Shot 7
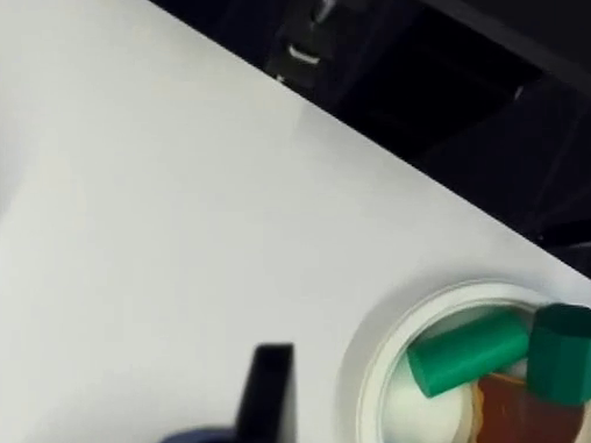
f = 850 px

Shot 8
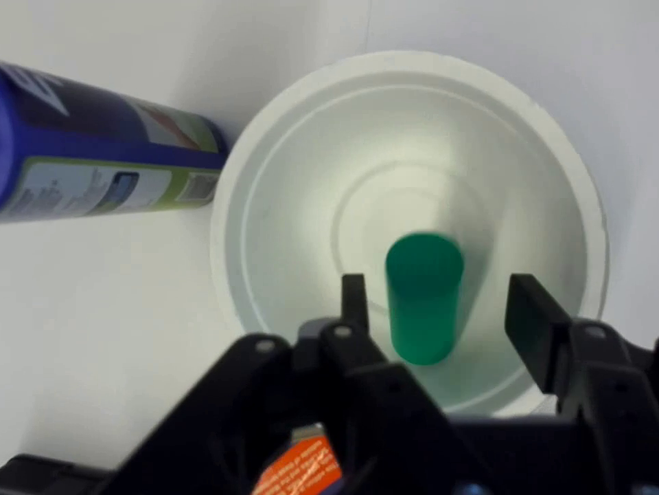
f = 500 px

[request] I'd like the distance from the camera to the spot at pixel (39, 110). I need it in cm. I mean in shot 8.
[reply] ~14.1 centimetres
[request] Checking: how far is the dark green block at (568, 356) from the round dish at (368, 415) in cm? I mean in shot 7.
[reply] ~10.8 centimetres
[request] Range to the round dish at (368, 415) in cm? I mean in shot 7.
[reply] ~44.0 centimetres
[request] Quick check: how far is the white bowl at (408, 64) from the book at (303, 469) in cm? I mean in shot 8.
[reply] ~18.1 centimetres
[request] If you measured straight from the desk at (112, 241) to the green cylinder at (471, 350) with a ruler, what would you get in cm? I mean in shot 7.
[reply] ~19.2 centimetres
